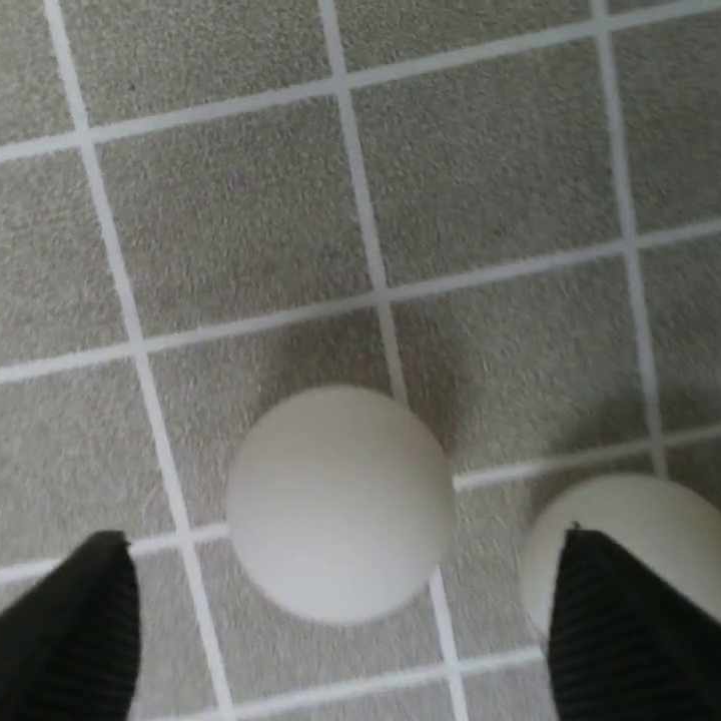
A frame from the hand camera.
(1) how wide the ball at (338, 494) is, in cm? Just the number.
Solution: 3.9
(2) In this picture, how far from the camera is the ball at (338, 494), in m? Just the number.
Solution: 0.149
